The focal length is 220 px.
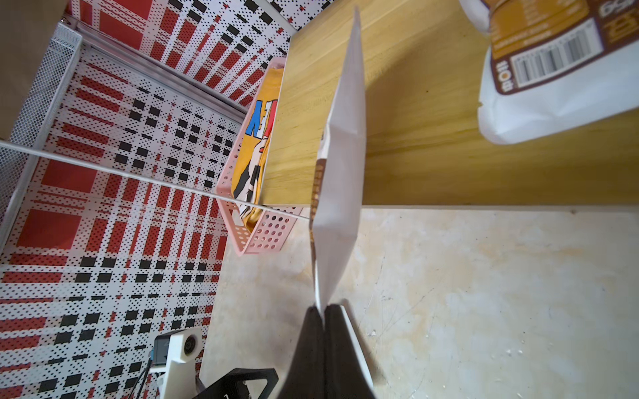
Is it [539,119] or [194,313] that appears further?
[194,313]

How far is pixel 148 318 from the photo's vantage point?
0.56m

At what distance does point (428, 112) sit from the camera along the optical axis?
0.430ft

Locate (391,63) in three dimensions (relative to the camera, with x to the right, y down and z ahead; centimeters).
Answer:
(4.9, -8.8, 15.8)

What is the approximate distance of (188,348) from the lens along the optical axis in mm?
284

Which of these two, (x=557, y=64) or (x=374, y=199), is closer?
(x=557, y=64)

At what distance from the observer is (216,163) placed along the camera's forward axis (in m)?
0.71

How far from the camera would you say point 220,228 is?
706 mm

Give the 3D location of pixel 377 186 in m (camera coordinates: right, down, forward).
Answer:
(0.036, -0.006, 0.143)

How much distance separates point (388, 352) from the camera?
270 millimetres

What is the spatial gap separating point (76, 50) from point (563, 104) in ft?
2.32

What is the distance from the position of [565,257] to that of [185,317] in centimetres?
77.5

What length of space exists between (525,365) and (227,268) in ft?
1.98

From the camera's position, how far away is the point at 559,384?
0.18 metres

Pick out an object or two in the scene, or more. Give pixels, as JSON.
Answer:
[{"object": "brown-panel pouch", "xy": [341, 207]}]

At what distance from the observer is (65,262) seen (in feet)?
1.54

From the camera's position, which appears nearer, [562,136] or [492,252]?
[562,136]

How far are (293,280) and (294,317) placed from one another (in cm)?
5.7
